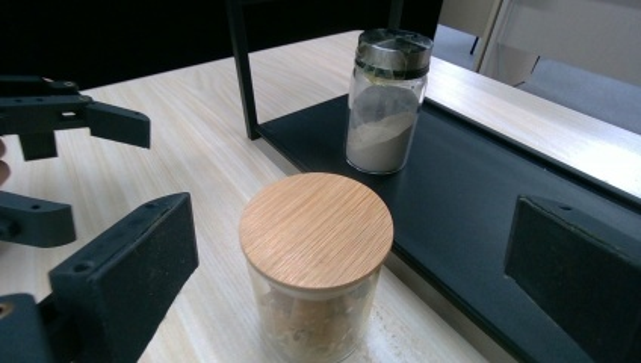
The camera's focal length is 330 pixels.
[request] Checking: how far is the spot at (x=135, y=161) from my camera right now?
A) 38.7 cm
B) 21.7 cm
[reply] A
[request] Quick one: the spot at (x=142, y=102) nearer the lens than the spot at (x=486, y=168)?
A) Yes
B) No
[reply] B
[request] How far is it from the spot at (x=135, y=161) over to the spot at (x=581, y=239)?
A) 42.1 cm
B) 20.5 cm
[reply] A
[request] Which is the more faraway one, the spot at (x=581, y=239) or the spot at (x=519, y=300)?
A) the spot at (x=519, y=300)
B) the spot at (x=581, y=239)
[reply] A
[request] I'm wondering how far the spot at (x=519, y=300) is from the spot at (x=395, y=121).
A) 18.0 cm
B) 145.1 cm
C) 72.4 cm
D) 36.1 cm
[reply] A
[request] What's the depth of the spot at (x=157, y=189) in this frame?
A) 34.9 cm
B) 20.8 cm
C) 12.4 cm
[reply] A
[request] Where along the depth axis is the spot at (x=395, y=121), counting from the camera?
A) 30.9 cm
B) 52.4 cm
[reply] A
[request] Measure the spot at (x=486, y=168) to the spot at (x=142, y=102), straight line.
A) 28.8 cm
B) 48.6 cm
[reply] B
